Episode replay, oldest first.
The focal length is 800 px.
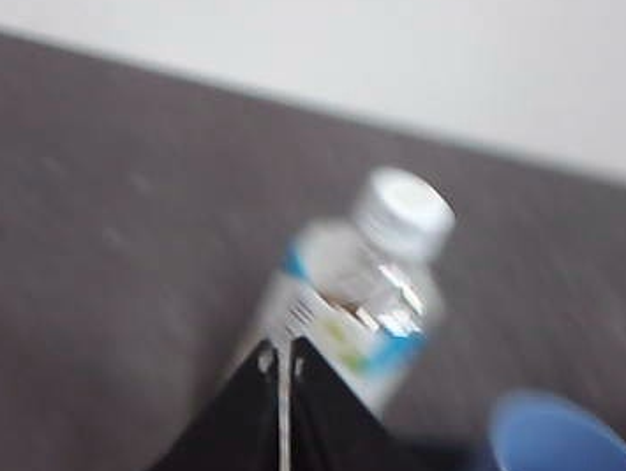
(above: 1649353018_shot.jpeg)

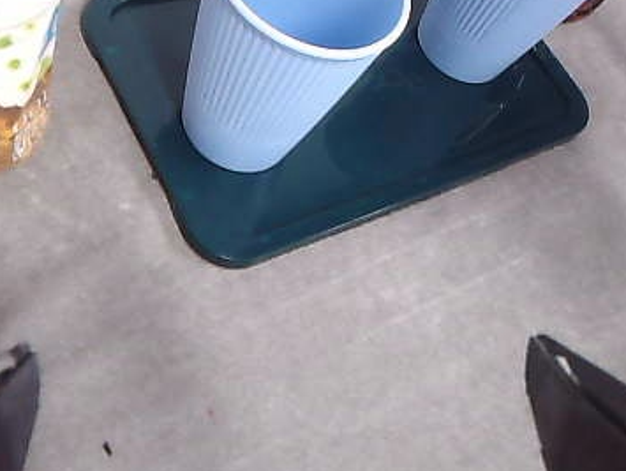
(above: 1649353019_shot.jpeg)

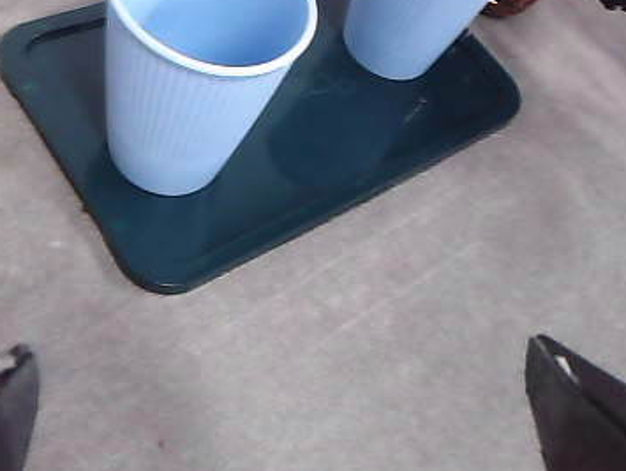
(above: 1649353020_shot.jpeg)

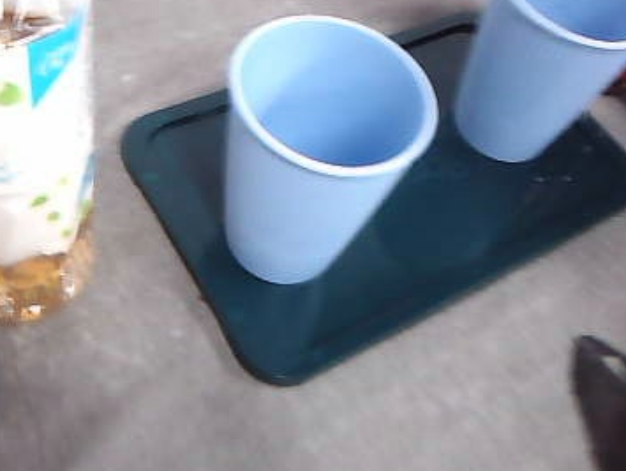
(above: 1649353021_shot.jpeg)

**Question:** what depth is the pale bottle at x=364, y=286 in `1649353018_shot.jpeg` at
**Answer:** approx. 0.311 m

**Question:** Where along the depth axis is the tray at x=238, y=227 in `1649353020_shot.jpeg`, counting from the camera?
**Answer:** approx. 0.382 m

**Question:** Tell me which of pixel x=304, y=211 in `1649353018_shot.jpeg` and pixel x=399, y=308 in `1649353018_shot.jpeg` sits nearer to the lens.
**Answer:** pixel x=399, y=308 in `1649353018_shot.jpeg`

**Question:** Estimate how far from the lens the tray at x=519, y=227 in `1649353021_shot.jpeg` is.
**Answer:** approx. 0.439 m

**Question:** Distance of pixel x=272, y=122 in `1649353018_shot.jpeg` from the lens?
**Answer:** approx. 0.747 m

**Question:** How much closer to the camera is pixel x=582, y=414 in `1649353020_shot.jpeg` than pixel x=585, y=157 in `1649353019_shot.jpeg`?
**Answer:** 0.375 m

